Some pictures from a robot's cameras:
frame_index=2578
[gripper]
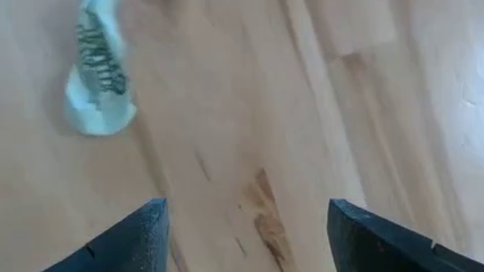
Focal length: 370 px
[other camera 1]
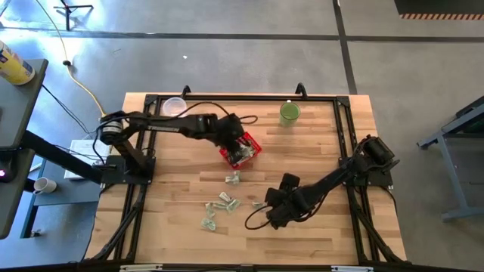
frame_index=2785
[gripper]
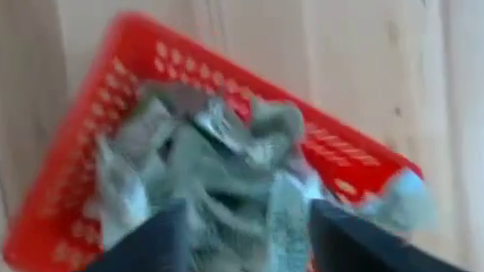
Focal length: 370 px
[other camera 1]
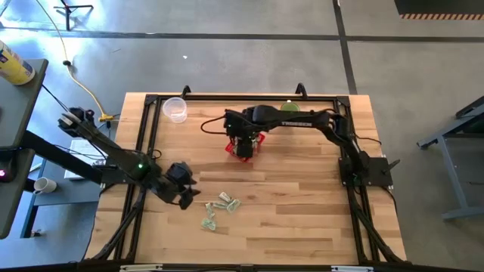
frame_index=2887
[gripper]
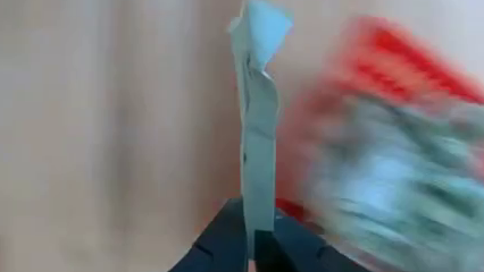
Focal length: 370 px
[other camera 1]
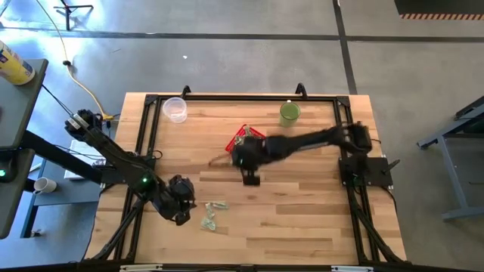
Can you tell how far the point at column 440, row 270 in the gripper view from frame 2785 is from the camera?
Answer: about 6.6 centimetres
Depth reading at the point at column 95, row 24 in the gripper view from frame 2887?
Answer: about 18.7 centimetres
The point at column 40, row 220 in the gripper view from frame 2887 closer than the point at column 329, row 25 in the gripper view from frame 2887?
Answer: yep
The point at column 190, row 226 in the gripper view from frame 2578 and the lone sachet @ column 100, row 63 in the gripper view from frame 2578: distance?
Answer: about 7.8 centimetres
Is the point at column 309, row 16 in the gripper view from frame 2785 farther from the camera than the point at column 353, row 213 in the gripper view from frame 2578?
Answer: yep
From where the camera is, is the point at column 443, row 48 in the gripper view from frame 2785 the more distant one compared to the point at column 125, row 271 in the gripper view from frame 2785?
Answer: yep
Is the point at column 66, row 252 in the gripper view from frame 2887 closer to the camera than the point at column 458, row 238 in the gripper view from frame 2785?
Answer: yep
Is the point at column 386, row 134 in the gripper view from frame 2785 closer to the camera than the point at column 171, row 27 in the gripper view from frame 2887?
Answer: nope
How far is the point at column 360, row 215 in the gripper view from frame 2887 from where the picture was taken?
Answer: about 16.9 centimetres
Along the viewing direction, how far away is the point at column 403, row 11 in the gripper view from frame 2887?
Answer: about 22.2 centimetres
